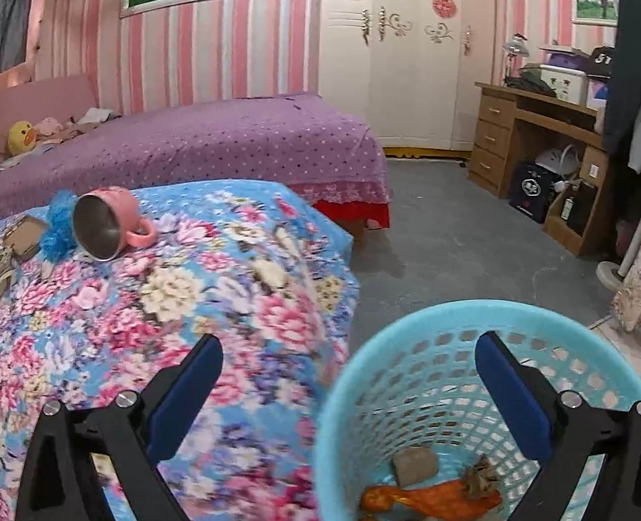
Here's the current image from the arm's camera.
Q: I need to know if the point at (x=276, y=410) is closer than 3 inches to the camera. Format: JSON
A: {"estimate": false}
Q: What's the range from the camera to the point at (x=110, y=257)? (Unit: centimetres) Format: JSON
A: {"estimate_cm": 28.7}
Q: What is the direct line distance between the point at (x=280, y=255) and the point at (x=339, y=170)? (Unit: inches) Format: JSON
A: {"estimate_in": 29.4}
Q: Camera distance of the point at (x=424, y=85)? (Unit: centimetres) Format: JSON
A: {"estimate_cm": 210.4}
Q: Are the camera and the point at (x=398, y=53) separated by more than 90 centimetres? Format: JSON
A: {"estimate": true}
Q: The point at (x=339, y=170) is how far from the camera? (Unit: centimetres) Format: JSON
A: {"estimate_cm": 98.3}
